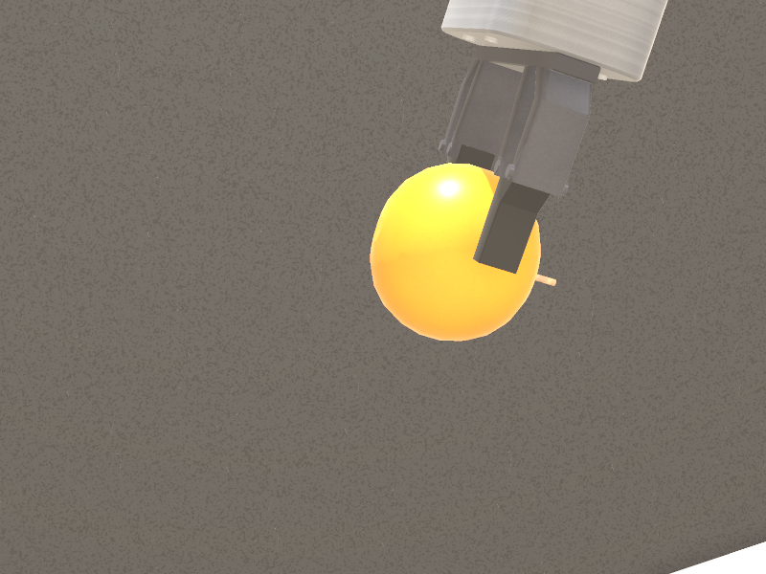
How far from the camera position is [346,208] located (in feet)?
9.094

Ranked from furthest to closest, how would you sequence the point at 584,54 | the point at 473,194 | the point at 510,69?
the point at 510,69, the point at 473,194, the point at 584,54

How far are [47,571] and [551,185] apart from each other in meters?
2.440

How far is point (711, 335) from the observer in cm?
287.2

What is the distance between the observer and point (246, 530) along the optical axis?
2840 millimetres

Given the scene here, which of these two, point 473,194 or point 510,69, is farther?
point 510,69

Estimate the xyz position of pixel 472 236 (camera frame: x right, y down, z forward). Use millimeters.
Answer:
(31, -17, 550)

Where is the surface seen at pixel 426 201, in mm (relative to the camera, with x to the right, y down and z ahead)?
(15, -30, 557)

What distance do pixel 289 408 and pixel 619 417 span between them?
0.596 meters

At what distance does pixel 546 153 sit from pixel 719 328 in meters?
2.416

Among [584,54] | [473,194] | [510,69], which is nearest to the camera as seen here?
[584,54]

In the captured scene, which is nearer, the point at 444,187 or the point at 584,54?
the point at 584,54

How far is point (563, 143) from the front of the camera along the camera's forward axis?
522mm

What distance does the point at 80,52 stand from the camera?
268.8 centimetres

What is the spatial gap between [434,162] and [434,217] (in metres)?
2.232

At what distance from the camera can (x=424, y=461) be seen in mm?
2854

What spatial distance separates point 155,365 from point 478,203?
2273mm

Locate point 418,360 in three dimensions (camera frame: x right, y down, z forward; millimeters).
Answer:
(64, 130, 2825)

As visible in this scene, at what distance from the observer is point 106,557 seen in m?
2.822

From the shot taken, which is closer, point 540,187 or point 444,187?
point 540,187

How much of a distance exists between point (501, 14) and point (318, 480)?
7.739ft

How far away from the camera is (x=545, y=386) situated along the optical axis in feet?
9.368

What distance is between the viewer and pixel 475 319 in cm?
56.1
